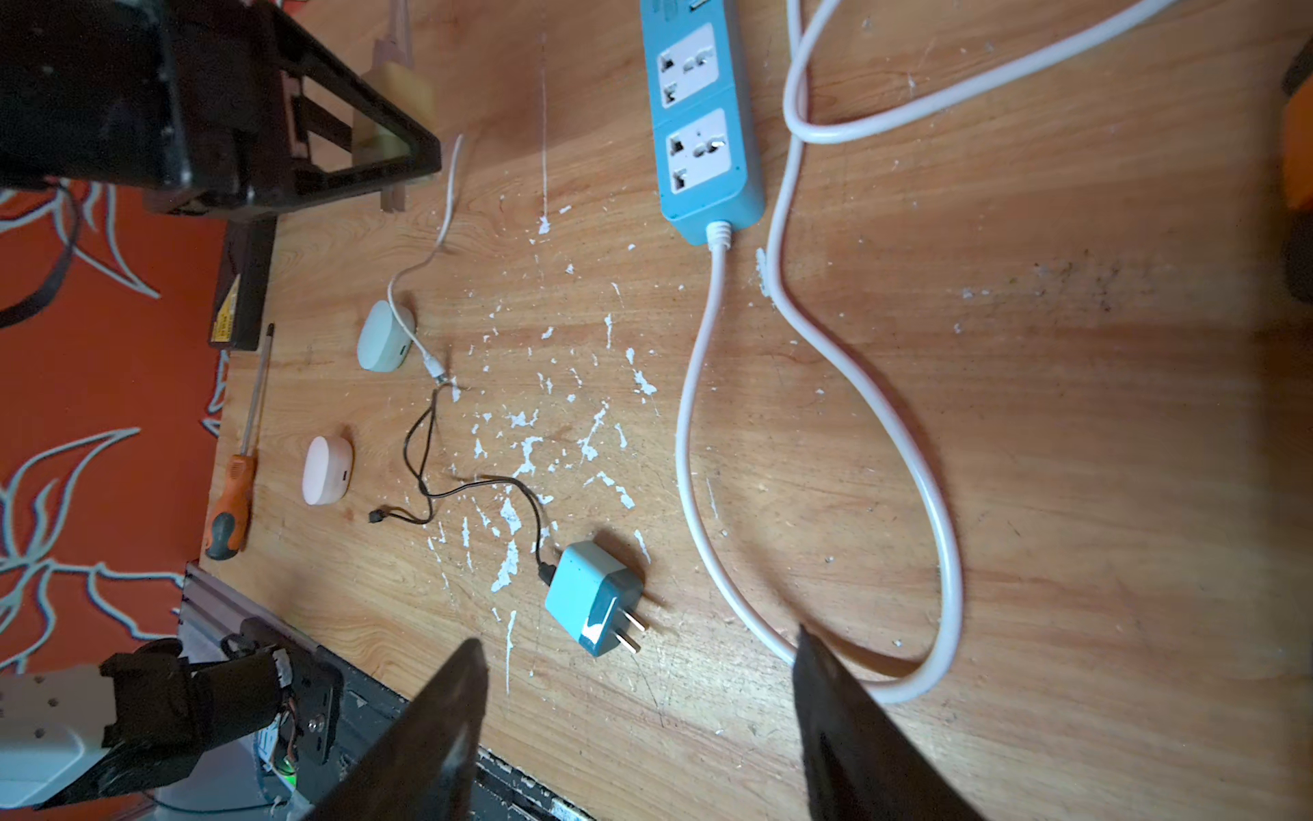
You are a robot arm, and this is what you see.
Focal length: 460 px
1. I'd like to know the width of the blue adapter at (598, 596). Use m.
About 0.052 m
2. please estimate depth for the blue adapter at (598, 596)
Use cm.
About 24.9 cm
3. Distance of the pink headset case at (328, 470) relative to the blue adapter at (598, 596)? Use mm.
About 315 mm
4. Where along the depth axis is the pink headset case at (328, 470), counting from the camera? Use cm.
About 41.9 cm
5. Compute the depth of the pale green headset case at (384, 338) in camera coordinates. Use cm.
About 39.2 cm
